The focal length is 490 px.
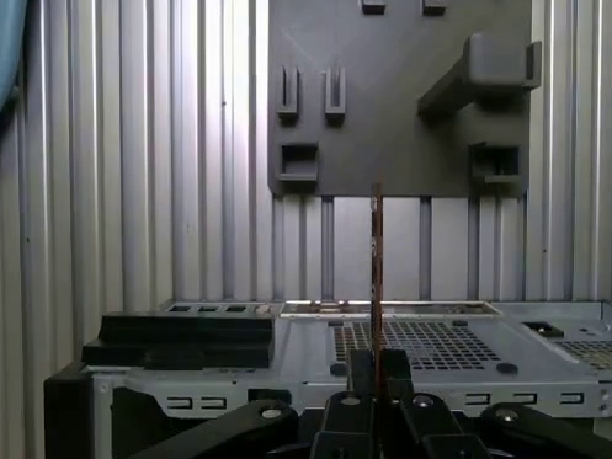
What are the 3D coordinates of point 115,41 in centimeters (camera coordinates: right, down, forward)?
(-14.8, -14.7, 38.3)

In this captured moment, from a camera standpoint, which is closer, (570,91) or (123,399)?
(123,399)

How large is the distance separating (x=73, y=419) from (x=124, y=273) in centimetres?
17.8

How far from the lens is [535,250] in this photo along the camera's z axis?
1.264 feet

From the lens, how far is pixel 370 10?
0.367 meters

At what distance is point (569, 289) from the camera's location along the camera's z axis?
0.387 m

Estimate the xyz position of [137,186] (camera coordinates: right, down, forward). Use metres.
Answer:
(-0.132, -0.034, 0.389)

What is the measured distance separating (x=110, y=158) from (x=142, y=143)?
0.090ft

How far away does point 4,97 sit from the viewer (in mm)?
362

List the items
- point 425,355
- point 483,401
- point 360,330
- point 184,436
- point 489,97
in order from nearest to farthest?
point 184,436 < point 483,401 < point 425,355 < point 360,330 < point 489,97

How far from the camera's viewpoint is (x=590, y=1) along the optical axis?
0.372m

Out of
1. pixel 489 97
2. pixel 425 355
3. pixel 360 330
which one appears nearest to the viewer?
pixel 425 355

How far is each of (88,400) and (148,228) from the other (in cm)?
18.4

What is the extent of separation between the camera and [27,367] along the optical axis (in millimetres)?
400

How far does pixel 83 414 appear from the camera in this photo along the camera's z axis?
0.744 feet

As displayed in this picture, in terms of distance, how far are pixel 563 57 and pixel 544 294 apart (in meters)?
0.193

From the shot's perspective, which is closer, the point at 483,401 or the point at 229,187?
the point at 483,401

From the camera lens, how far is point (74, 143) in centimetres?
39.2

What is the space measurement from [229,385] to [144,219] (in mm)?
208

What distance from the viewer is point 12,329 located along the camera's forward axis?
1.308 ft

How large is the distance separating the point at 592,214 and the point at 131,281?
14.82 inches

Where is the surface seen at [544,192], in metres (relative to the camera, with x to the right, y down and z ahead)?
(0.194, -0.030, 0.382)
